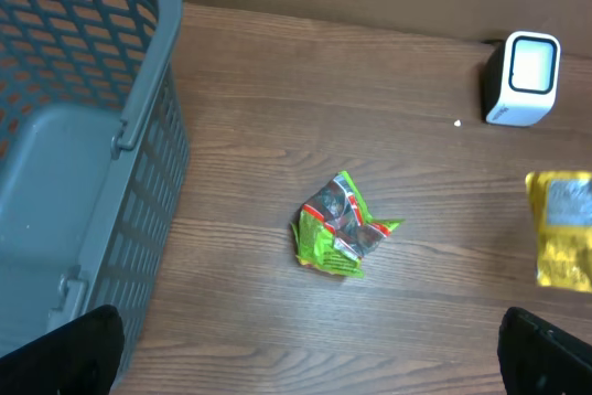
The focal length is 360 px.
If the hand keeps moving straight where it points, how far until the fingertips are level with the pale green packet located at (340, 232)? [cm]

Approximately 34.4 centimetres

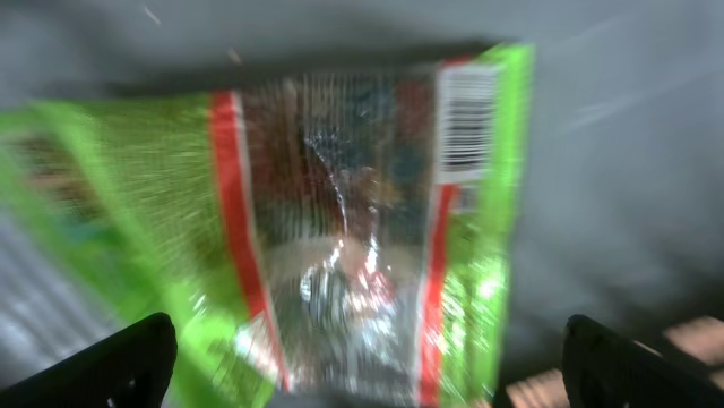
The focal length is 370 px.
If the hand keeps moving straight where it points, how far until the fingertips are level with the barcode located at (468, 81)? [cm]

Approximately 6.0 centimetres

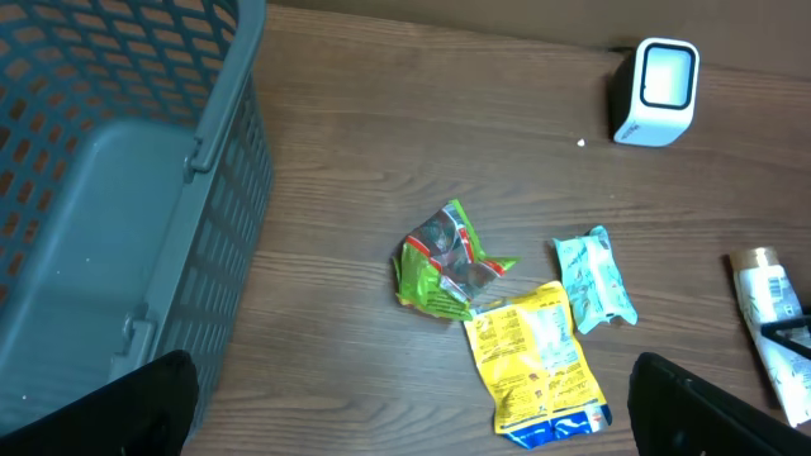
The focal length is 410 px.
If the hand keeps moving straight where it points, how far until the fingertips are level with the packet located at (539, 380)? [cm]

Approximately 28.1 centimetres

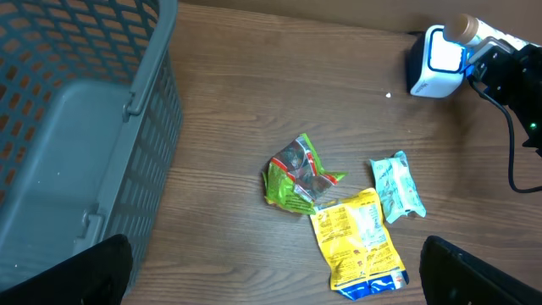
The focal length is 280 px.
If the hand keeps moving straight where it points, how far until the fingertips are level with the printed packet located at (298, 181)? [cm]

Approximately 33.2 centimetres

